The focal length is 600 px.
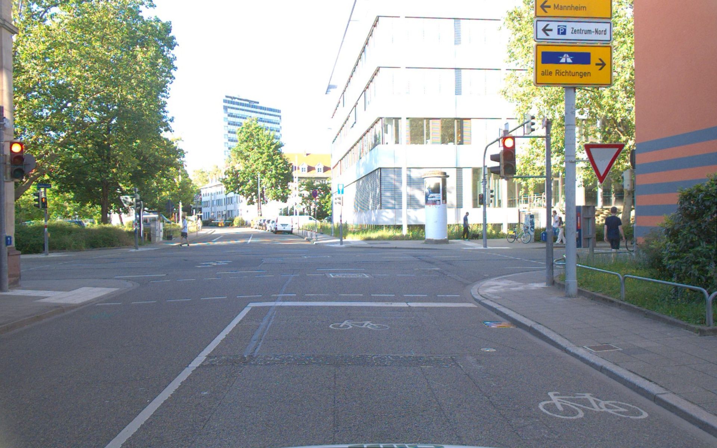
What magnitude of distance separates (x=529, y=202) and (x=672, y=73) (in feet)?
105

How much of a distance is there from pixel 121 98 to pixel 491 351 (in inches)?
1244

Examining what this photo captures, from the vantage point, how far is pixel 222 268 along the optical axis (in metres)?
19.7

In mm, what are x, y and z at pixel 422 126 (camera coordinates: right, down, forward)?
(5074, -7836, 52508)

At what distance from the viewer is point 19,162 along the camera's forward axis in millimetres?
13567

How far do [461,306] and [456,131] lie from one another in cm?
4008

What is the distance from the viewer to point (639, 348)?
23.5 ft

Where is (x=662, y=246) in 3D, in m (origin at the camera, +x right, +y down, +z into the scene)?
(4.92, 0.41, 9.94)

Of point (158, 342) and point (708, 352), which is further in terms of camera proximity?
point (158, 342)

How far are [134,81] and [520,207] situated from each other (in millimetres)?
30521

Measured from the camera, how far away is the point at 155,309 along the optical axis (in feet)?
36.9

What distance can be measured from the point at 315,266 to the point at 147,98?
18.1 metres

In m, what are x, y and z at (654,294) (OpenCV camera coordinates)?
(4.69, 1.14, 9.73)

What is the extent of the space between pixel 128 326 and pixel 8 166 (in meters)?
6.66

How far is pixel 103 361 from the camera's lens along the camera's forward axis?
7.09m

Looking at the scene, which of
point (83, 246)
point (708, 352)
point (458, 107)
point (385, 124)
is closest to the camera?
point (708, 352)

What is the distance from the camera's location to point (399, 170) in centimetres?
4723

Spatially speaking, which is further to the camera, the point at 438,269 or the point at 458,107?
the point at 458,107

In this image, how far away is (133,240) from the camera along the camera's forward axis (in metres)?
37.8

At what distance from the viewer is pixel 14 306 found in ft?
36.9

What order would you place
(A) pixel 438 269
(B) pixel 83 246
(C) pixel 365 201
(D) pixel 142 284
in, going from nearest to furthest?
(D) pixel 142 284
(A) pixel 438 269
(B) pixel 83 246
(C) pixel 365 201

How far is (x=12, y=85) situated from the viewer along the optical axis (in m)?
14.4

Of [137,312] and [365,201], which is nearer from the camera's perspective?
[137,312]
